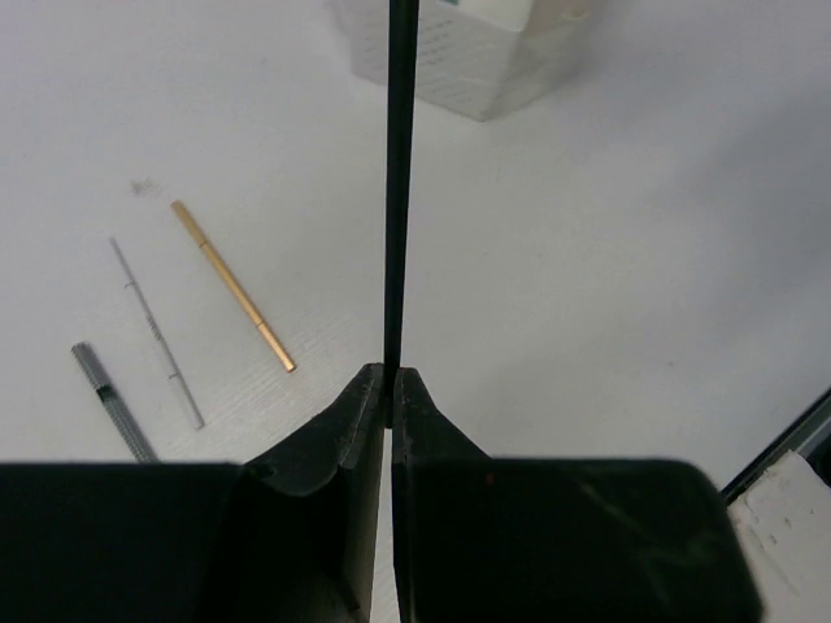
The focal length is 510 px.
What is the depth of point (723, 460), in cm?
37.5
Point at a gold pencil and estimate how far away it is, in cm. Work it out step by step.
Position in the image: (221, 266)
Endpoints: (174, 201), (292, 369)
Size in pixels = sqrt((292 - 174)**2 + (369 - 201)**2) = 205 px
Real size ~ 15.2 cm
Depth = focal length * real size / size in pixels = 510 * 15.2 / 205 = 37.8 cm
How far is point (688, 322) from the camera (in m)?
0.394
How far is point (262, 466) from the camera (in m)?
0.076
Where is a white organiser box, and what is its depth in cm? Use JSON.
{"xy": [491, 55], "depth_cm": 34.2}
